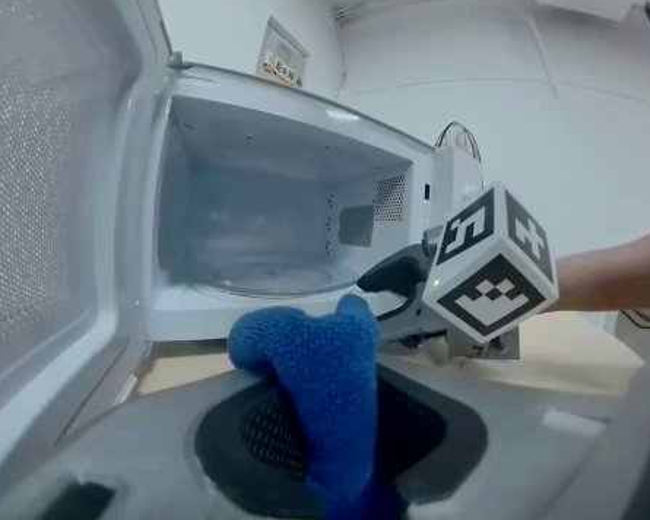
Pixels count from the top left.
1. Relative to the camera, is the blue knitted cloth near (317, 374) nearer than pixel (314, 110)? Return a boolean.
true
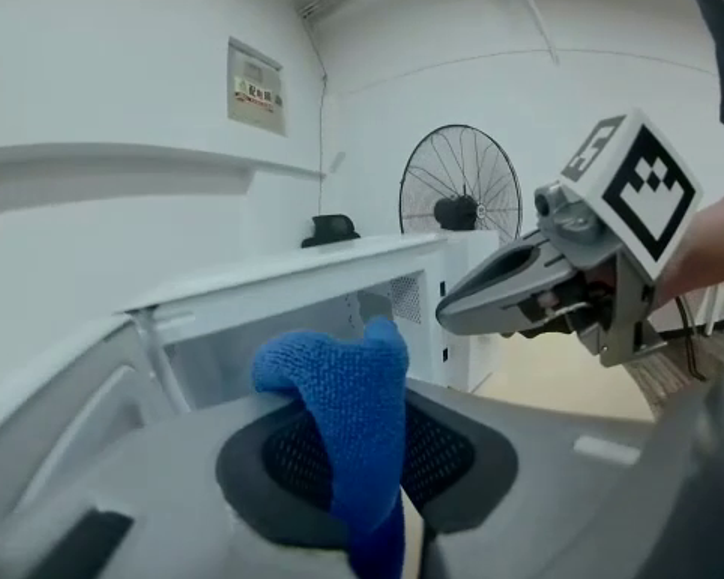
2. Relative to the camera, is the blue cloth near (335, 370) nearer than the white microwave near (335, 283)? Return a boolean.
true
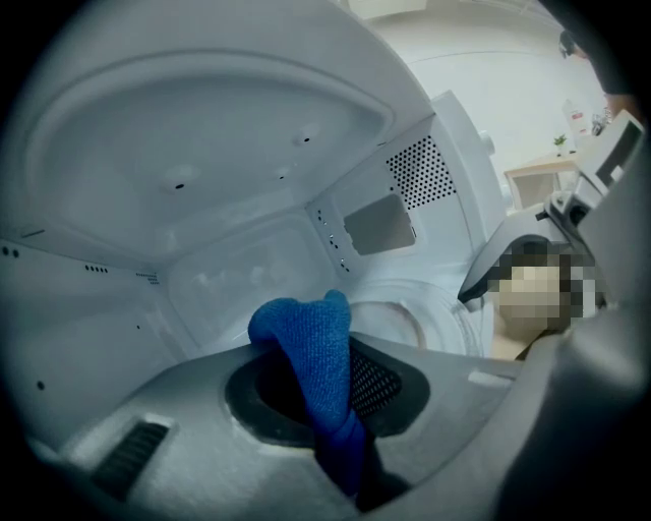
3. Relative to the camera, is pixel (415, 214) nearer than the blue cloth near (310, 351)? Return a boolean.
false
